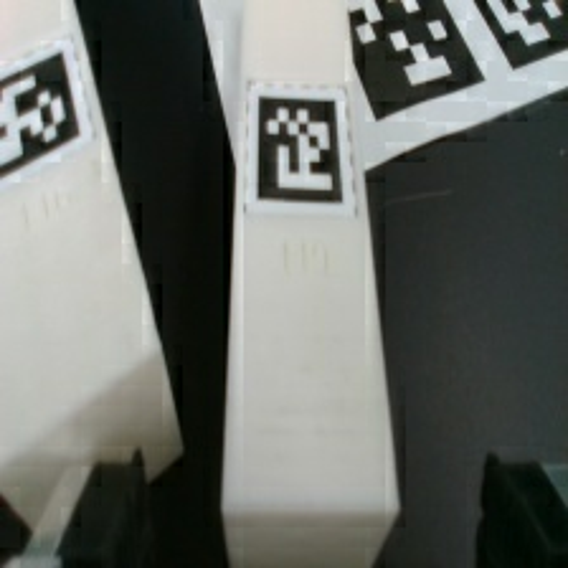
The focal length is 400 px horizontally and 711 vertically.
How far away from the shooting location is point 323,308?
8.1 cm

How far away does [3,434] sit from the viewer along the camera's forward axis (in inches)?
2.77

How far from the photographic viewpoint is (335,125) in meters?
0.099

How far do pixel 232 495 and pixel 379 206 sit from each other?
8.2cm

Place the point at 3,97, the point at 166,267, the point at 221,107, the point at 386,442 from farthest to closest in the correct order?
the point at 221,107 > the point at 166,267 > the point at 3,97 > the point at 386,442

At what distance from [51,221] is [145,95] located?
0.215 ft

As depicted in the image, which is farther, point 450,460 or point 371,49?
point 371,49

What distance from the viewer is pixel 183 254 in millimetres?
121

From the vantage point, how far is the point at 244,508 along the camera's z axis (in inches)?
2.64

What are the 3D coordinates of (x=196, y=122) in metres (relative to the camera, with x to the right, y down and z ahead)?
(-0.032, -0.031, 0.140)

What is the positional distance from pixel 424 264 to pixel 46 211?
10.2 centimetres

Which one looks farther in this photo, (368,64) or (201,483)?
(368,64)

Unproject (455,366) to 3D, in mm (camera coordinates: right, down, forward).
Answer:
(47, 14, 113)

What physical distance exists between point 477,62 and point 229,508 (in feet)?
0.470

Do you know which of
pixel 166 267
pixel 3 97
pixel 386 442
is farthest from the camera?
pixel 166 267

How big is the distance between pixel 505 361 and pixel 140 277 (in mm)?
98

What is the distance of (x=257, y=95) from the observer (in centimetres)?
10.2

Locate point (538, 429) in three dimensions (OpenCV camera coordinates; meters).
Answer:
(0.067, 0.023, 0.108)

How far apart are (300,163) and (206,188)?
0.046 m

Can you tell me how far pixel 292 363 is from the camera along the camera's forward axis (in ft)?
0.250

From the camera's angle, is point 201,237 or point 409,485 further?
point 201,237

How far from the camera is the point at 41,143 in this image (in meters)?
0.093

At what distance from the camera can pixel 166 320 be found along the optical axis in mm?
113
